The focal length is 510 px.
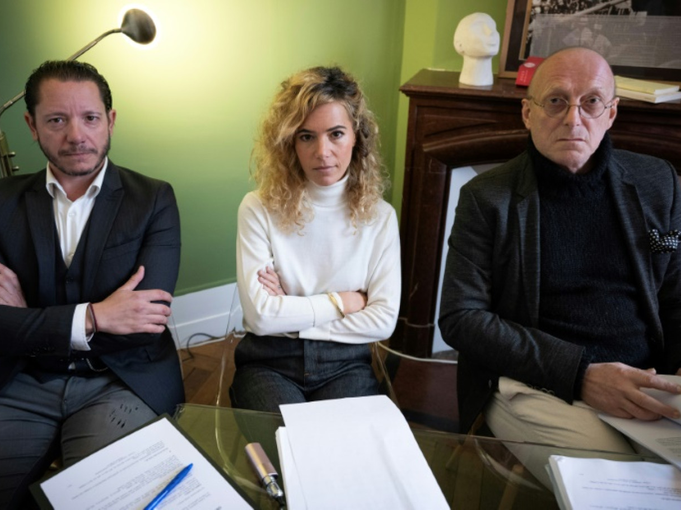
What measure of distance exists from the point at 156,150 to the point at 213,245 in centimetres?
50

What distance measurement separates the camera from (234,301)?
5.25 ft

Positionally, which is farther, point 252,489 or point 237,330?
point 237,330

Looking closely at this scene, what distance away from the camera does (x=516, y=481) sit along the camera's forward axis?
3.14ft

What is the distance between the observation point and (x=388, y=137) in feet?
8.61

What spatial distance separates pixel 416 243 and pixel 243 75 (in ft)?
3.37

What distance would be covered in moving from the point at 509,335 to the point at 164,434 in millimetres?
835

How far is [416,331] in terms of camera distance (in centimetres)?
234

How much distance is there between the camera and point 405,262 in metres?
2.25

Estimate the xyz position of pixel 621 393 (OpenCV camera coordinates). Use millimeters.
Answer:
(611, 301, 1113)

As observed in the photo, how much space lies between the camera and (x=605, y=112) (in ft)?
4.23

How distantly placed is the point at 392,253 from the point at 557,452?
27.6 inches

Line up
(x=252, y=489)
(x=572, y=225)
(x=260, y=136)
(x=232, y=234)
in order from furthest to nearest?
1. (x=232, y=234)
2. (x=260, y=136)
3. (x=572, y=225)
4. (x=252, y=489)

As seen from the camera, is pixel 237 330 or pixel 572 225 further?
pixel 237 330

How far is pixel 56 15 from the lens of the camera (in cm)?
176

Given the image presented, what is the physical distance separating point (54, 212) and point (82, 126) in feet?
0.84

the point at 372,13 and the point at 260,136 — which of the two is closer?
the point at 260,136

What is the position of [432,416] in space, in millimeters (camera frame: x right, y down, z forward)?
(367, 648, 2050)

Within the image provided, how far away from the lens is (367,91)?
246 centimetres

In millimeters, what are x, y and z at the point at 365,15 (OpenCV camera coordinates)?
(117, -1096, 2337)

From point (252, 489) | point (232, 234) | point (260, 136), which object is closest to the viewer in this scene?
point (252, 489)

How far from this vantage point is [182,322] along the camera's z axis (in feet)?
7.89

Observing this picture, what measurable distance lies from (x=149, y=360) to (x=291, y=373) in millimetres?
412
